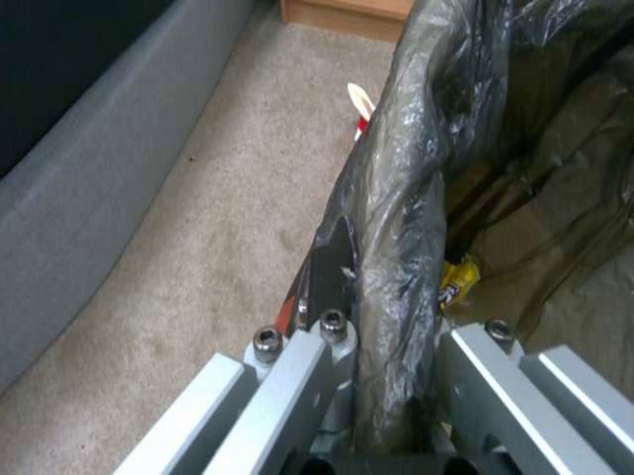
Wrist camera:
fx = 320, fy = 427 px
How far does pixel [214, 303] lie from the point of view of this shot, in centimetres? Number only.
53.7

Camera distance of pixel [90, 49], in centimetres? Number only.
43.1

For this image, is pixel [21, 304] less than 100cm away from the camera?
Yes.

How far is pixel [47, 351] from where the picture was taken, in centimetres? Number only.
50.4

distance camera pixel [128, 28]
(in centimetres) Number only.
47.7

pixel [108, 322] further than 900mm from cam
No.

